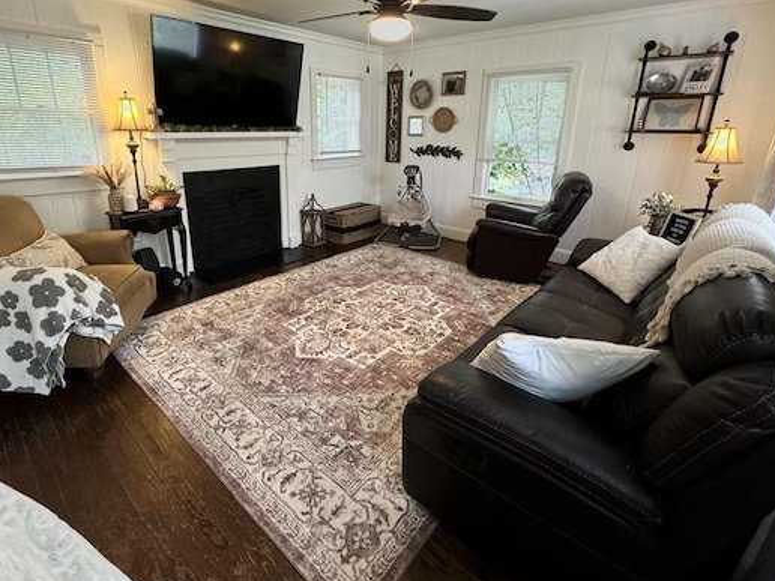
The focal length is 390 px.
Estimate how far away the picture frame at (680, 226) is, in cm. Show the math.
Endpoints: (690, 213), (673, 244)
Actual size ≈ 24.9 cm
Size in pixels = √((690 - 673)² + (244 - 213)²) = 35 px
Distance from the camera = focal length × actual size / size in pixels = 390 × 24.9 / 35 = 277.5 cm
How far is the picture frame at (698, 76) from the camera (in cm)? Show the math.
Endpoints: (679, 91), (717, 60)
Actual size ≈ 40.8 cm
Size in pixels = √((717 - 679)² + (91 - 60)²) = 49 px
Distance from the camera = focal length × actual size / size in pixels = 390 × 40.8 / 49 = 324.7 cm
